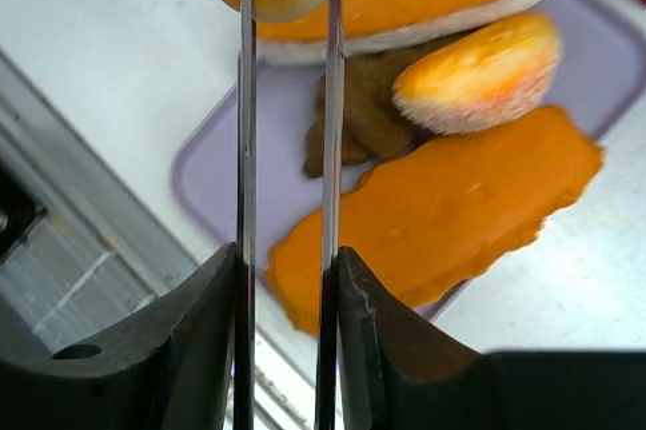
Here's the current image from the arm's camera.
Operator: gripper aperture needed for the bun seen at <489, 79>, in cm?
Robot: That'd be about 5.2 centimeters.
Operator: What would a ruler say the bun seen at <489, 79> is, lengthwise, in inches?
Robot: I'd say 3.9 inches.
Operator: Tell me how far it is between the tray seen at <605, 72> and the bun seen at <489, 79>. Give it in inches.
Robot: Around 5.3 inches.
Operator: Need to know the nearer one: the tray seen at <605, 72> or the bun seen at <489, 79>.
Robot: Going with the bun.
